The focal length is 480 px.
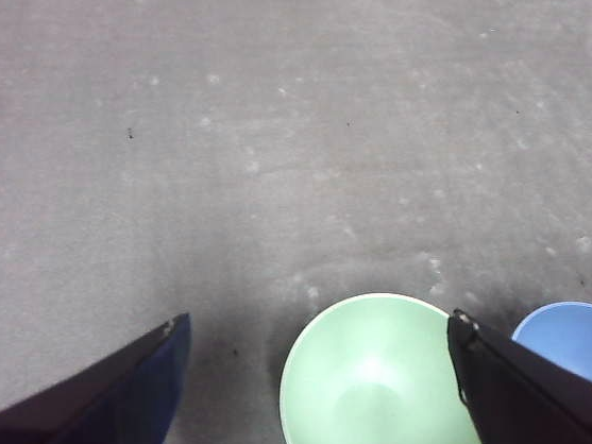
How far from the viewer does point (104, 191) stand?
474mm

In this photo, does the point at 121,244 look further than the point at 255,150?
No

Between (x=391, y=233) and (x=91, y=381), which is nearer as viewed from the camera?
(x=91, y=381)

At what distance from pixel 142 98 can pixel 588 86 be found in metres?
0.589

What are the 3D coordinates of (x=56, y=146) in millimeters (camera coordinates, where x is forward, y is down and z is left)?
(502, -76, 239)

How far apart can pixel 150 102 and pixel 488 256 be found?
400mm

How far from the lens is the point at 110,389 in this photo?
0.091 m

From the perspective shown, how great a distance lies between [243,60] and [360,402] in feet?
1.442

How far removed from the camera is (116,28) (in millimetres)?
628

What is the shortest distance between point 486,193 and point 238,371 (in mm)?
325

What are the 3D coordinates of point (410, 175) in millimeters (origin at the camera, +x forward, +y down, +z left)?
(526, -51, -126)

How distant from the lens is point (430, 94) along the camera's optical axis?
0.615m

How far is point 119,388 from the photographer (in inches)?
3.70

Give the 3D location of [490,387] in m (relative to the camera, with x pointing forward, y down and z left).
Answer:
(0.105, 0.037, -0.043)

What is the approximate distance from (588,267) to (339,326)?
0.290m

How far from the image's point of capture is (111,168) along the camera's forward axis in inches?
19.34

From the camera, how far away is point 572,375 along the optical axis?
0.091 metres

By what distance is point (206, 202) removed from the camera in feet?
1.567

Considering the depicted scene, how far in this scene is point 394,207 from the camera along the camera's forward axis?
0.497 meters

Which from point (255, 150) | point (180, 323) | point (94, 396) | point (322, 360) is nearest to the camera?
point (94, 396)

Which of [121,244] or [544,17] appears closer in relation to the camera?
[121,244]

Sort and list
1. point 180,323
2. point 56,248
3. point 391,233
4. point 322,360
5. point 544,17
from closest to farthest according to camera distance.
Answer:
1. point 180,323
2. point 322,360
3. point 56,248
4. point 391,233
5. point 544,17

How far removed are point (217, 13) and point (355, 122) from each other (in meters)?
0.264
